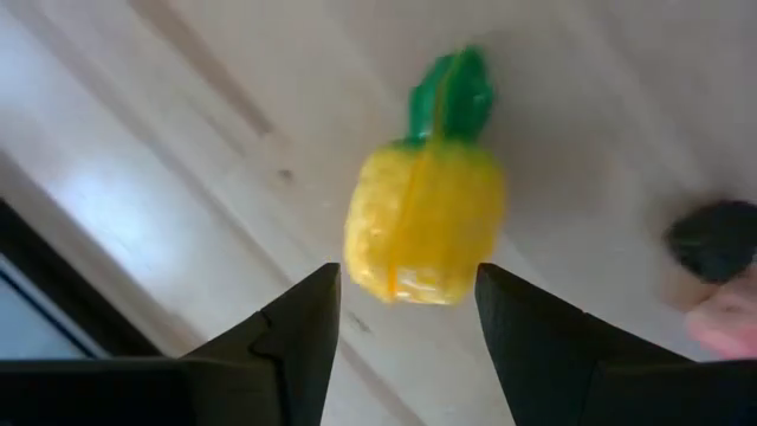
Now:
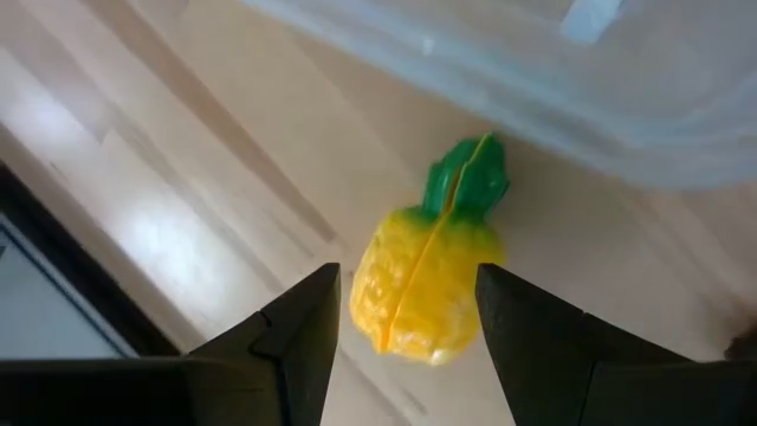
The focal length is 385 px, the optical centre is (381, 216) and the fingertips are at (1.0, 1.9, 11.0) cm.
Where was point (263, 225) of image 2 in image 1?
[182, 114]
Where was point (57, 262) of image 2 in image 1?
out of view
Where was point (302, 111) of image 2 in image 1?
out of view
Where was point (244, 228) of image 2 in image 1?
[157, 117]
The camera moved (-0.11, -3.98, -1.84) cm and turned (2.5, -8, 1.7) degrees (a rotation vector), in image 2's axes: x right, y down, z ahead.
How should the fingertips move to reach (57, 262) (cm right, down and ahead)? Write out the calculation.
Same point in image 1: out of view, so can't triangulate
Depth ≈ 22.1 cm
Right of the camera ≈ -18.9 cm
Down from the camera ≈ 2.6 cm
Offset = (right, down, depth) - fingertips = (-18.9, 2.6, 22.1) - (1.0, 1.9, 11.0) = (-19.9, 0.7, 11.1) cm
Would closing now pinch that exact spot? no
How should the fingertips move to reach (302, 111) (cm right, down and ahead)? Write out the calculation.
Same point in image 1: out of view, so can't triangulate
Depth ≈ 15.5 cm
Right of the camera = (x - centre x) · depth / focal length = (302 - 381) · 15.5 / 385 = -3.2 cm
Down from the camera = (y - centre y) · depth / focal length = (111 - 216) · 15.5 / 385 = -4.2 cm
Offset = (right, down, depth) - fingertips = (-3.2, -4.2, 15.5) - (1.0, 1.9, 11.0) = (-4.2, -6.1, 4.5) cm
Would closing now pinch that exact spot? no
